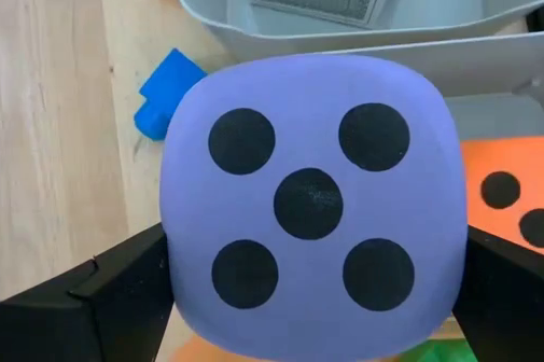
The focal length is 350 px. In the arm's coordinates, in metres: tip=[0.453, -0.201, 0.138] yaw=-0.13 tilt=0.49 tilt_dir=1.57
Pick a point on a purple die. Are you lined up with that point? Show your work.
Purple die: pixel (315, 204)
Going straight down, the gripper lands at: (305, 229)
Error right in the image: about 0.001 m
Error up in the image: about 0.007 m
Image right, in the arm's axes = (cos(yaw), sin(yaw)) = (cos(-0.13), sin(-0.13)) = (0.992, -0.130)
Image up, in the arm's axes = (-sin(yaw), cos(yaw)) = (0.130, 0.992)
Move = error right * image right + error up * image up = 0.001 * (0.992, -0.130) + 0.007 * (0.130, 0.992) = (0.002, 0.007) m
New position = tip + move = (0.453, -0.201) + (0.002, 0.007) = (0.455, -0.194) m
Distance to move = sqrt(0.002^2 + 0.007^2) = 0.007 m
Lined up (within 0.02 m)? 0.007 < 0.02, so yes
